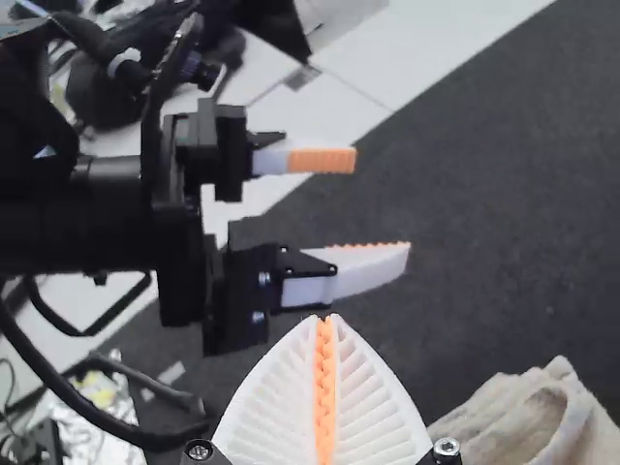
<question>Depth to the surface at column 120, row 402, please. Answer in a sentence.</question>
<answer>The distance between the lens and the surface at column 120, row 402 is 44.1 cm.</answer>
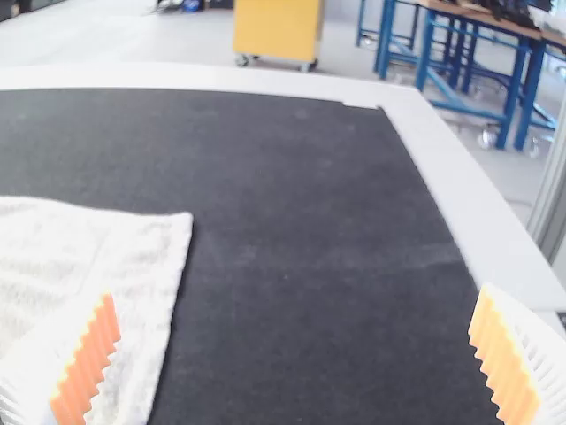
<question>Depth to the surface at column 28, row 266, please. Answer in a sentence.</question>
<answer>The distance between the lens and the surface at column 28, row 266 is 38.8 cm.</answer>
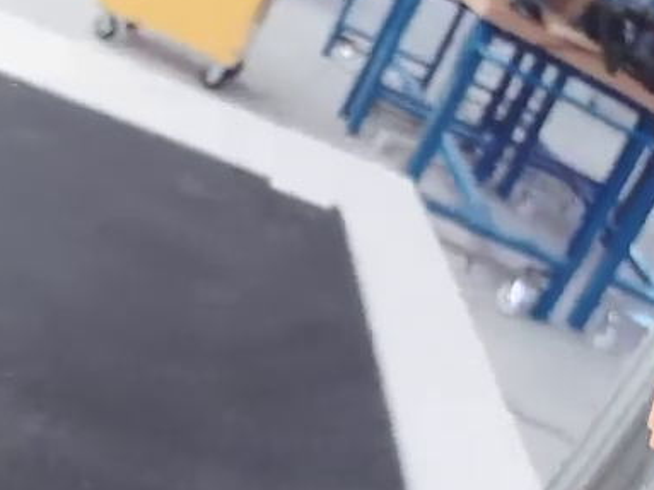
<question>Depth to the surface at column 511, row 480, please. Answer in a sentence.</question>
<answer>The distance between the lens and the surface at column 511, row 480 is 62.9 cm.</answer>
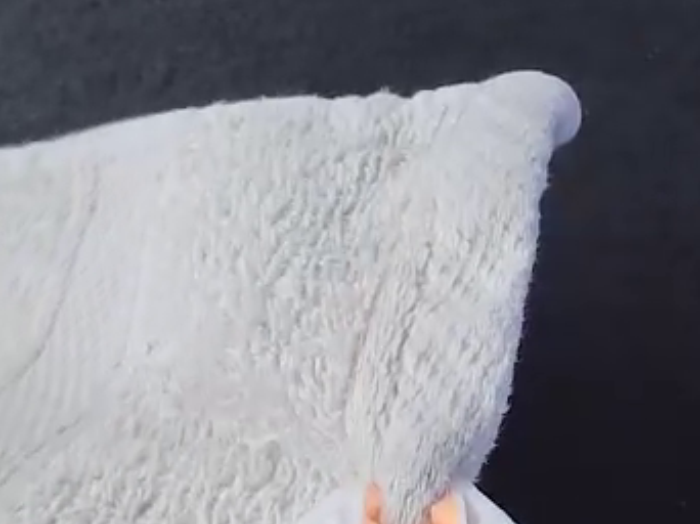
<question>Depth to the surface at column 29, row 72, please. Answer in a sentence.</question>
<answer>The distance between the lens and the surface at column 29, row 72 is 24.9 cm.</answer>
